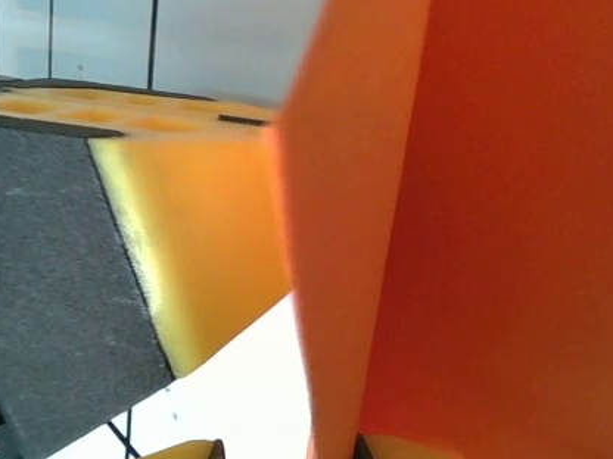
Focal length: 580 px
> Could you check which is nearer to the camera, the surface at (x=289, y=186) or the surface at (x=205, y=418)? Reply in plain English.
Closer: the surface at (x=289, y=186)
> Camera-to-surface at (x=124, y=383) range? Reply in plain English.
8.3 cm.
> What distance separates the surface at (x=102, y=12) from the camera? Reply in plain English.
Roughly 21.0 cm from the viewpoint.
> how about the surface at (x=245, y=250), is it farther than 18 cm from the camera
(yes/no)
no
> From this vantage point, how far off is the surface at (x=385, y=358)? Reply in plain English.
It's about 11.4 cm away.
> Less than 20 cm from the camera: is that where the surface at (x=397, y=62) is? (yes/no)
yes
